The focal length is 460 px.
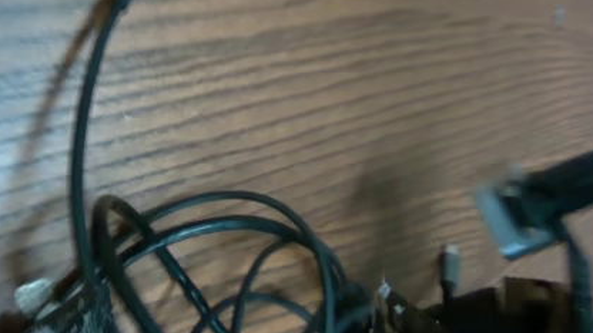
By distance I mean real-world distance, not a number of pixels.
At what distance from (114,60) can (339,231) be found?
0.147m

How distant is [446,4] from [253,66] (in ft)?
0.604

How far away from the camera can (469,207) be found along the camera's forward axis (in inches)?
13.78

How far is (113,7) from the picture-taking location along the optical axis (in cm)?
16.4

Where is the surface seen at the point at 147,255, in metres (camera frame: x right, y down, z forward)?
(-0.059, 0.035, 0.179)

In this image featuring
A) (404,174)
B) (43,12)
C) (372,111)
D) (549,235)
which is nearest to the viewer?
(43,12)

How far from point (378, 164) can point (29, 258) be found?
0.628ft

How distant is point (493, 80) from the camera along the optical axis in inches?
14.84

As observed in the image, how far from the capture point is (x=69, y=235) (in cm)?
15.8

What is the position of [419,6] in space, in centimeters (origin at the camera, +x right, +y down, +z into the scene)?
(8.0, -10.5, 30.7)

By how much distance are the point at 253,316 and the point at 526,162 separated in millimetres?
304

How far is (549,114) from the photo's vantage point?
0.453 meters

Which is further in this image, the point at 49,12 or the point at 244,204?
the point at 244,204

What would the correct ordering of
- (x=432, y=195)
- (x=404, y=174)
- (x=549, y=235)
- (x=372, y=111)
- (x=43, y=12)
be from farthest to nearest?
(x=432, y=195), (x=404, y=174), (x=372, y=111), (x=549, y=235), (x=43, y=12)

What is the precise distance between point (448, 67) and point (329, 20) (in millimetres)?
120

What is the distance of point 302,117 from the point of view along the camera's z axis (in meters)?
0.236

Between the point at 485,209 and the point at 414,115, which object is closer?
the point at 485,209

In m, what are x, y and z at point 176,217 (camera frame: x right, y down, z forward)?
(-0.049, 0.021, 0.187)

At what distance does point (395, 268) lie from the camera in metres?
0.290

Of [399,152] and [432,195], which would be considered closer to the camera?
[399,152]

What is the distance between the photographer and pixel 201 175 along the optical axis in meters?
0.195

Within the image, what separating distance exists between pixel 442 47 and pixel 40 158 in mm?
269

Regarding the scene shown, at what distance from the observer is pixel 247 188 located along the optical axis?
0.212m
